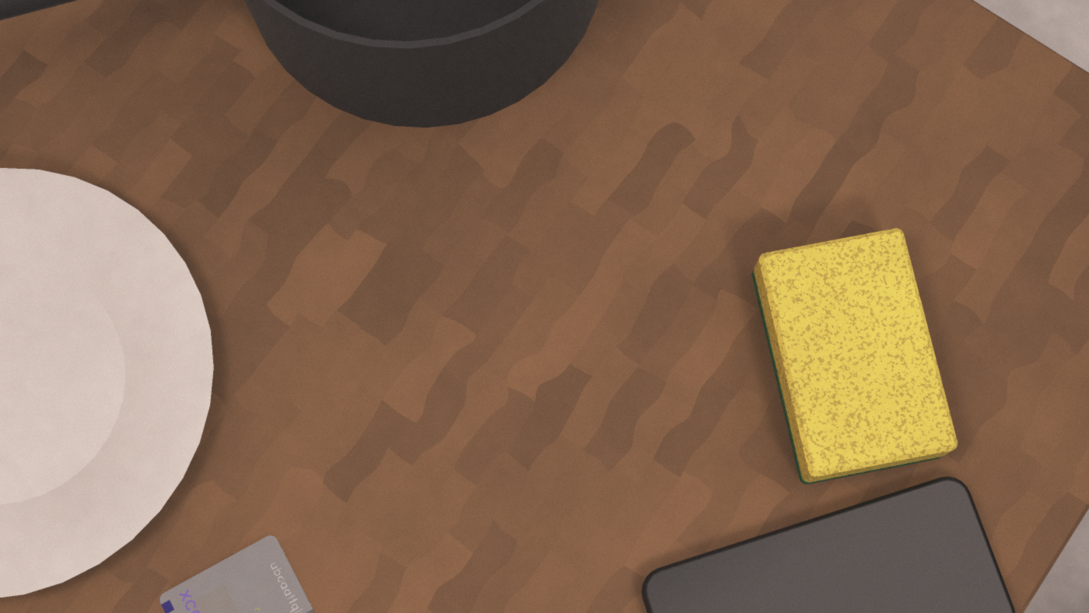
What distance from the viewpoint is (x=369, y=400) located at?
2.234 ft

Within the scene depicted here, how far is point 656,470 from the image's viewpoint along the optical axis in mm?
674

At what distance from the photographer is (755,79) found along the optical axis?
2.348 ft

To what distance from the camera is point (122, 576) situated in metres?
0.663

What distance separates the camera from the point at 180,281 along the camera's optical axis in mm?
678

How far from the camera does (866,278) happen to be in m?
0.666

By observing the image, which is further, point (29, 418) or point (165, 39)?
point (165, 39)

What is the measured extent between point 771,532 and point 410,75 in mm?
239

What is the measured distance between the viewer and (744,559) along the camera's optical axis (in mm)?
657

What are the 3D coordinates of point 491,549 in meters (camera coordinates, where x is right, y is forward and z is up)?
(-0.022, 0.666, -0.101)

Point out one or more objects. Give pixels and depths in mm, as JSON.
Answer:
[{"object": "sponge", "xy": [852, 356], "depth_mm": 658}]

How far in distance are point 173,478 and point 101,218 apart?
0.388 feet

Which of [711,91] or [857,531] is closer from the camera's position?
[857,531]

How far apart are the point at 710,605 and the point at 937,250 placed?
0.185m

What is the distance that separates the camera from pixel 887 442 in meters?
0.649

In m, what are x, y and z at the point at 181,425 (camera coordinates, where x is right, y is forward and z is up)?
(-0.151, 0.664, -0.050)

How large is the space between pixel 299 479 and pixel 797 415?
0.210 m

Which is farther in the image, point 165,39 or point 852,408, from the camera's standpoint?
point 165,39
